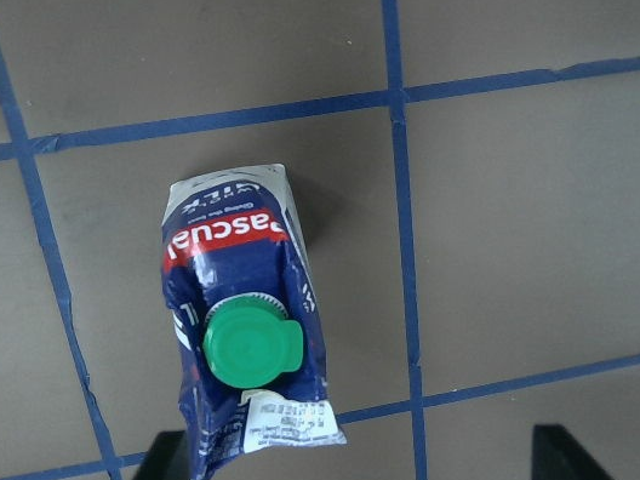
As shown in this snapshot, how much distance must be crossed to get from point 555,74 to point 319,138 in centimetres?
16.8

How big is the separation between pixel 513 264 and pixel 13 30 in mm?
367

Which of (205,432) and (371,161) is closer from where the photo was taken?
(205,432)

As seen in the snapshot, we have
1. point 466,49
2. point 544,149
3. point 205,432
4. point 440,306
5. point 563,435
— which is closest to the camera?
point 563,435

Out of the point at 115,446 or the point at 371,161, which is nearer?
the point at 371,161

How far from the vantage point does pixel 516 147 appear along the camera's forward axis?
397 millimetres

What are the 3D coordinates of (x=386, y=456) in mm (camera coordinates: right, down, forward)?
(54, 178, 465)

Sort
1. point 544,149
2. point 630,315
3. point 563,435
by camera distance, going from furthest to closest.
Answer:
point 630,315 > point 544,149 > point 563,435

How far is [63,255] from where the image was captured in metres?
0.370

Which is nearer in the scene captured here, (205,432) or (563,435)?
(563,435)

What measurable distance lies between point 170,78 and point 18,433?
27.7 centimetres

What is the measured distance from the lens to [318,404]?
0.659 feet

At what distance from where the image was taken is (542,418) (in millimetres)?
478

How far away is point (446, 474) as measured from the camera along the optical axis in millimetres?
481

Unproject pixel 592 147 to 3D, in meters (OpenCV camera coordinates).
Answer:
(0.195, -0.067, 0.406)

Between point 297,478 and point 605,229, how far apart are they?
0.310 metres

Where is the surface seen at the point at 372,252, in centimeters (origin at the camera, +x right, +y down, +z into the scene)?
(3.8, 0.9, 40.4)

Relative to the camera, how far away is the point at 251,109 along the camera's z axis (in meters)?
0.360

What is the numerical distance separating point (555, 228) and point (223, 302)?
304mm

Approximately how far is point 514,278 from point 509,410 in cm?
12.0

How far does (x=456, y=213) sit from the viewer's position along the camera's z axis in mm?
405

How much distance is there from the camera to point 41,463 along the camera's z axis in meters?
0.416

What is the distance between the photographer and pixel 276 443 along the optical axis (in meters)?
0.199
